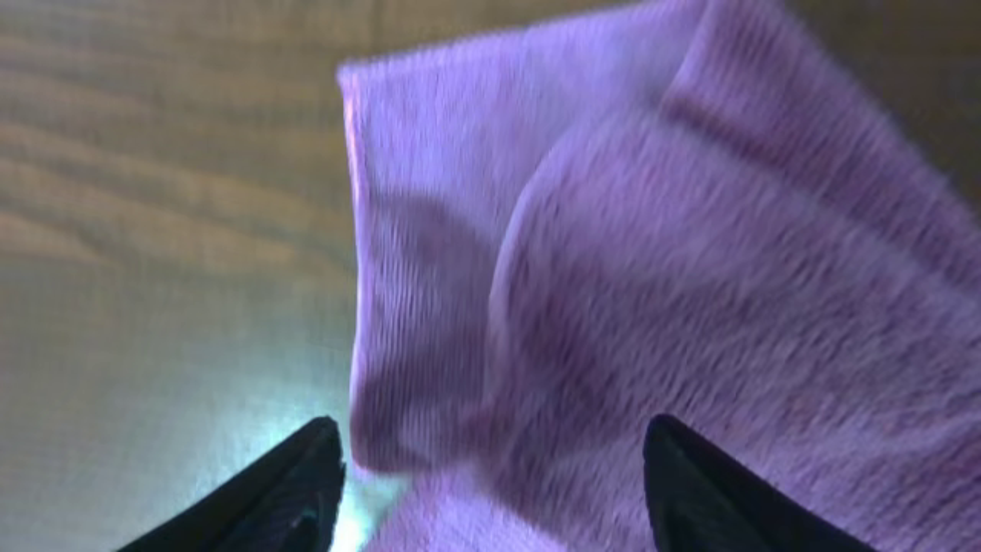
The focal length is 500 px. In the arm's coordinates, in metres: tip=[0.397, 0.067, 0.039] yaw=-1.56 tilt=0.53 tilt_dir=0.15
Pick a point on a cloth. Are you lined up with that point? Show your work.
Cloth: pixel (669, 235)
Going straight down, the gripper lands at: (500, 411)
Error right in the picture ≈ 0.048 m
Error up in the picture ≈ 0.050 m
Picture right, in the arm's axes = (cos(yaw), sin(yaw)) = (cos(-1.56), sin(-1.56)) = (0.011, -1.000)
Picture up, in the arm's axes = (-sin(yaw), cos(yaw)) = (1.000, 0.011)
Move = error right · picture right + error up · picture up = 0.048 · (0.011, -1.000) + 0.050 · (1.000, 0.011) = (0.051, -0.047) m
New position = tip + move = (0.397, 0.067) + (0.051, -0.047) = (0.448, 0.020) m
Distance to move = √(0.051² + (-0.047)²) = 0.069 m
Lined up (within 0.02 m)? 0.069 ≥ 0.02, so no
